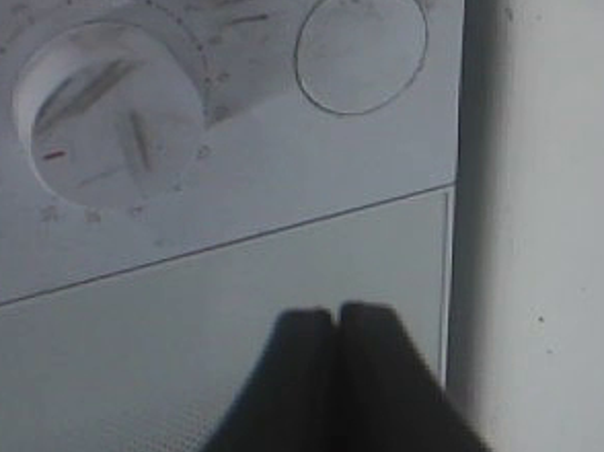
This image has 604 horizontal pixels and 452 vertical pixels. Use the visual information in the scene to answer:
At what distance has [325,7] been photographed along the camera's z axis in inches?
9.12

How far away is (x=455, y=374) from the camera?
0.34 m

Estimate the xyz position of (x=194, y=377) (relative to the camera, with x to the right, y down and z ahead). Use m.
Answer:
(-0.028, 0.039, 0.274)

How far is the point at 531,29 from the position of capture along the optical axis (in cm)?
25.5

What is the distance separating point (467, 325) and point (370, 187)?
82 millimetres

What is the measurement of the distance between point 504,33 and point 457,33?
0.86 inches

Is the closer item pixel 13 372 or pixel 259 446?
pixel 259 446

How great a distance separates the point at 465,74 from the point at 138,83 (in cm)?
11.8

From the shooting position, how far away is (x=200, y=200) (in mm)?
245

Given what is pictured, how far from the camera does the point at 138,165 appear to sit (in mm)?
214

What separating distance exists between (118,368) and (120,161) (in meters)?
0.07

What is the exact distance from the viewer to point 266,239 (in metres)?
0.26

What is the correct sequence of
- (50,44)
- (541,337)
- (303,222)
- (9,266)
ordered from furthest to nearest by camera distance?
1. (541,337)
2. (303,222)
3. (9,266)
4. (50,44)

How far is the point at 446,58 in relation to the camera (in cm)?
25.3

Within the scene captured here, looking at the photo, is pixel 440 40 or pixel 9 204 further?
pixel 440 40

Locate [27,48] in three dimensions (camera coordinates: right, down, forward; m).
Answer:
(-0.056, -0.036, 0.209)

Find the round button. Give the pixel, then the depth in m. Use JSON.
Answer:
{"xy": [360, 48], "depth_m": 0.241}

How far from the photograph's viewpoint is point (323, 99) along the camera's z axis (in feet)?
0.80
